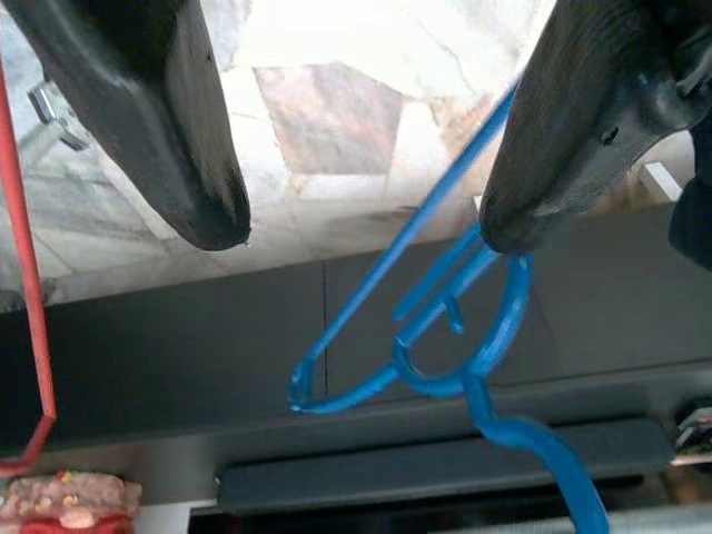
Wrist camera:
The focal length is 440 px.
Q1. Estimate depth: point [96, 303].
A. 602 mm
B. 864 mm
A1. B

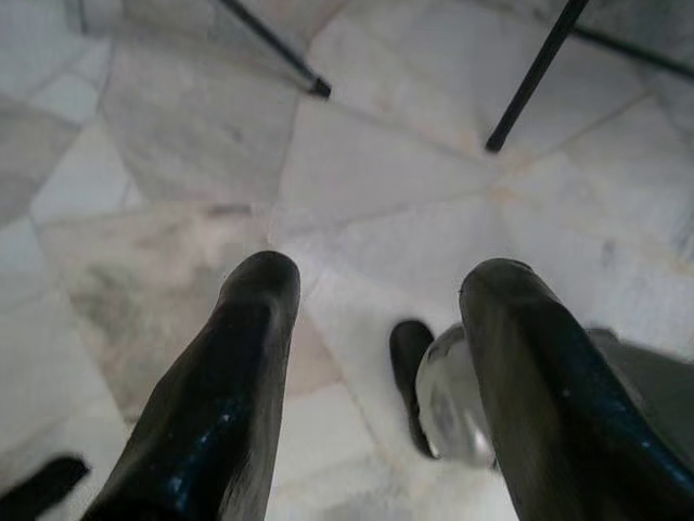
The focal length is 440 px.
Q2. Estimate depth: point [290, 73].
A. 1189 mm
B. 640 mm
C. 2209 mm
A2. B

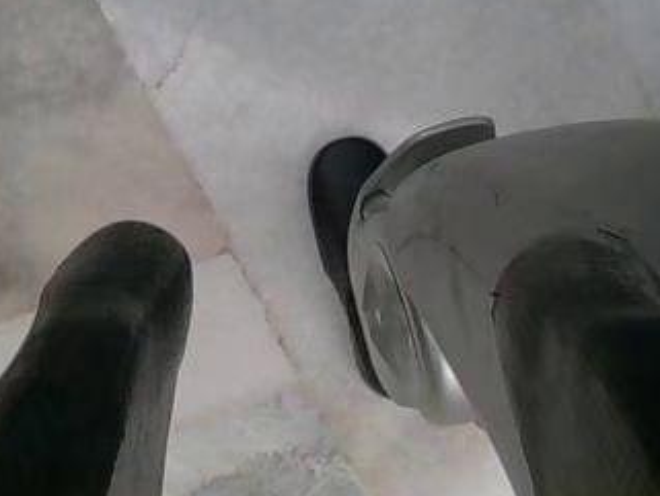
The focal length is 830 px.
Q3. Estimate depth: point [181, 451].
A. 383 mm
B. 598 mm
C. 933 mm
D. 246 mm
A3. B

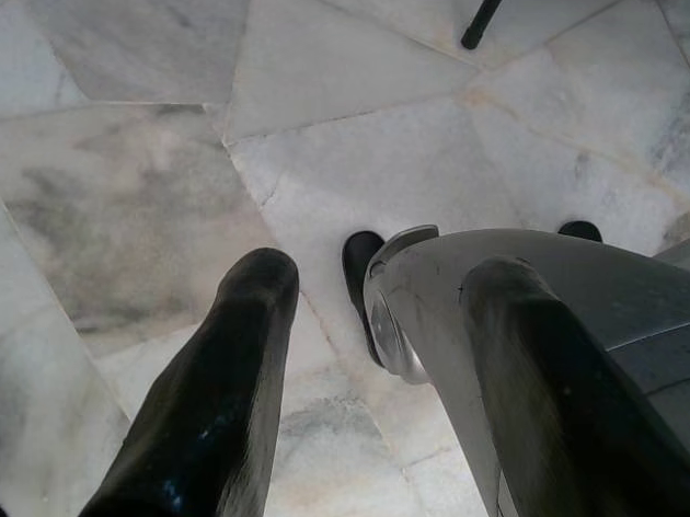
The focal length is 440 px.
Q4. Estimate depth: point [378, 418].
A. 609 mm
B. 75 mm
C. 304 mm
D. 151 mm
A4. A

